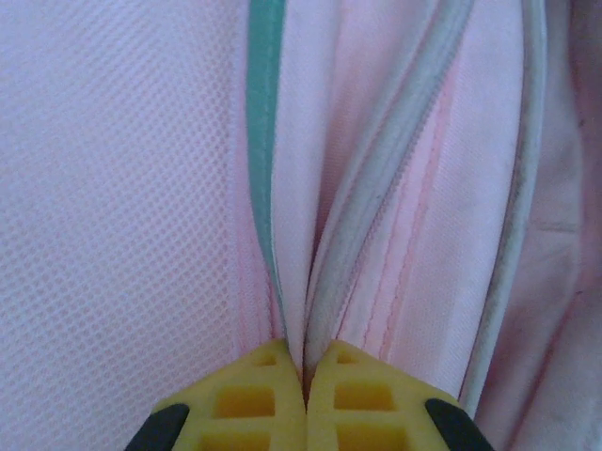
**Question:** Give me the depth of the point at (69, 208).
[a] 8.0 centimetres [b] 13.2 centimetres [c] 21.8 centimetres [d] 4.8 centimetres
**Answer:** [a]

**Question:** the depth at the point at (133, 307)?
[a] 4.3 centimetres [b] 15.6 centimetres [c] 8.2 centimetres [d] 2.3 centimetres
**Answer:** [c]

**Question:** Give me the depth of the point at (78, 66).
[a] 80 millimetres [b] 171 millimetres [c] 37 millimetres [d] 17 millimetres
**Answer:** [a]

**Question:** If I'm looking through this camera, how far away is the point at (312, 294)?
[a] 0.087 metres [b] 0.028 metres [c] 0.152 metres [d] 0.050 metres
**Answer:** [a]

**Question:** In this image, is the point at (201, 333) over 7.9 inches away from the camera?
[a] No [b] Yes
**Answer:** [a]

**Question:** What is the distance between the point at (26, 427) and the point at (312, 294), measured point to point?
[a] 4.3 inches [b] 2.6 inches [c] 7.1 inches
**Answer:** [b]

